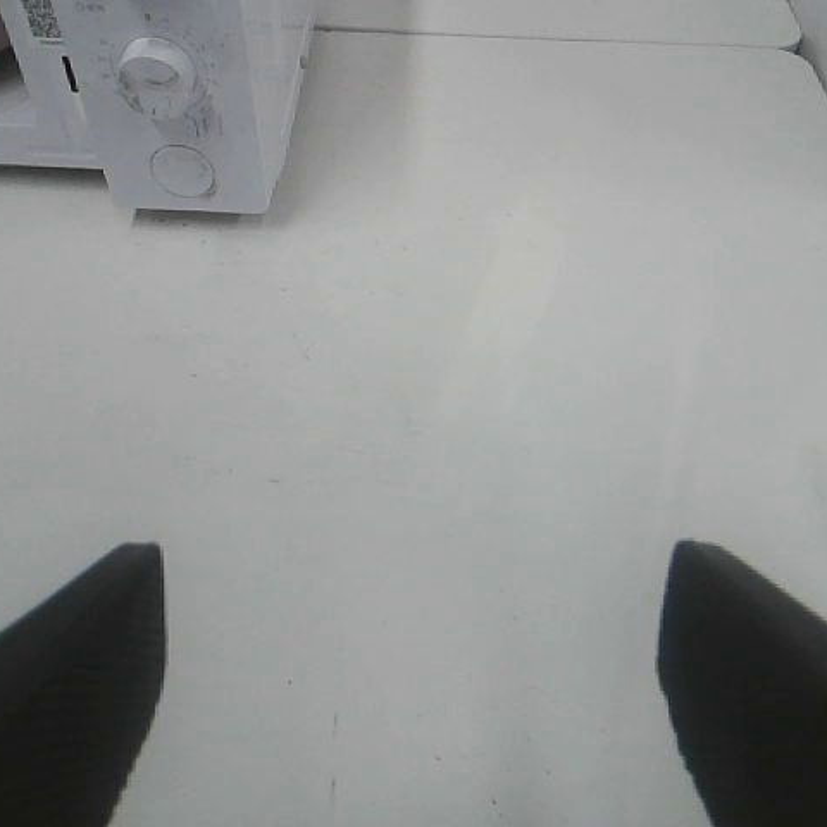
- Determine how far the end effector tips are from the round door button at (181,167). (Unit: centimetres)
- approx. 42.2 cm
- up or down, end-effector frame, gripper line to the timer knob, how far
(Unit: centimetres)
- up 6.0 cm
- How far into the scene is the timer knob, counting from the camera (centimetres)?
- approx. 42.9 cm
- The timer knob sits on which side of the fingers, left or right?
- left
